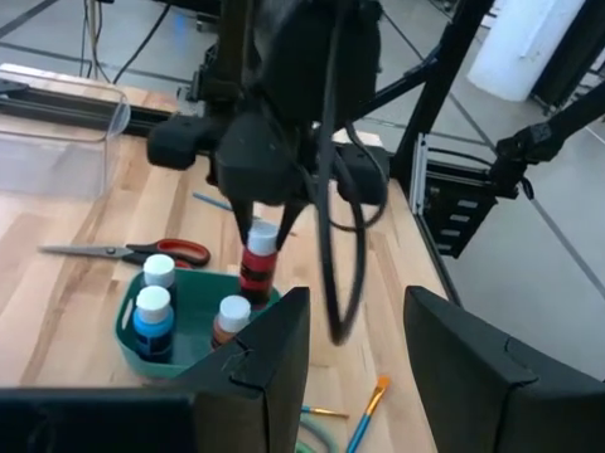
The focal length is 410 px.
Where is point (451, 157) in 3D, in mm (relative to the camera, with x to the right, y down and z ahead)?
(344, -158, 923)

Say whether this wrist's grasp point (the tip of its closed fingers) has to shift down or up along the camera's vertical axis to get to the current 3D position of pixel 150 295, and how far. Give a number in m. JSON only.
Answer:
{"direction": "down", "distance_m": 0.039}

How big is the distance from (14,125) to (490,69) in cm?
422.8

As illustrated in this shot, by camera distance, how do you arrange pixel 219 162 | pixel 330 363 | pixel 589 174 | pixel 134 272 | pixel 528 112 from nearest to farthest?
pixel 219 162 → pixel 330 363 → pixel 134 272 → pixel 589 174 → pixel 528 112

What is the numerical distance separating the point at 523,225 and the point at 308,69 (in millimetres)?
2660

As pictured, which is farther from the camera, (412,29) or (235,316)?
(412,29)

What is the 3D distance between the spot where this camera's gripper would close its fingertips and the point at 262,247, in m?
0.26

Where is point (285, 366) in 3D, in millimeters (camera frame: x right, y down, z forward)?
(-3, 24, 69)

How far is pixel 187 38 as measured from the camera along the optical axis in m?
3.51

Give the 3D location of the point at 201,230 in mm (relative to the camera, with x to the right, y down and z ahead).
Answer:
(-141, 6, 579)

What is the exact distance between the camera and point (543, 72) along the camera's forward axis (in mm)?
3801

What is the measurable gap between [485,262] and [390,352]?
72.54 inches

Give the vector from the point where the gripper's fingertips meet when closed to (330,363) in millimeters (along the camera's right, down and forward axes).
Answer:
(17, 136, 356)

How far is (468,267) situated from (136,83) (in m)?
2.35

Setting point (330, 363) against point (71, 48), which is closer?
point (330, 363)

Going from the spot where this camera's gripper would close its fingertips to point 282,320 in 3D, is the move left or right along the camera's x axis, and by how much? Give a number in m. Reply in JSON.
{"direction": "left", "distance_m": 0.019}

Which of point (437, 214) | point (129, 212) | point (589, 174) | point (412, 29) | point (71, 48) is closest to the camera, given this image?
point (129, 212)

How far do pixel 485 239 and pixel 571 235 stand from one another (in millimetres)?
729

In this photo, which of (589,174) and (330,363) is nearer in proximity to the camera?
(330,363)

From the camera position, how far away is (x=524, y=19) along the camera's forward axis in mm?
3568

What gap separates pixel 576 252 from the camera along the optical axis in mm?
2379

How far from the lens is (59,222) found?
20.96 inches

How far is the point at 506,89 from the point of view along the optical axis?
3973mm

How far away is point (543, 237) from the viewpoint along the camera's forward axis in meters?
2.44

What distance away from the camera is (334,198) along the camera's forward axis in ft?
2.33

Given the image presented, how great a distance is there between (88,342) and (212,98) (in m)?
0.42

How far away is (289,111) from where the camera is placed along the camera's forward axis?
8.95 inches
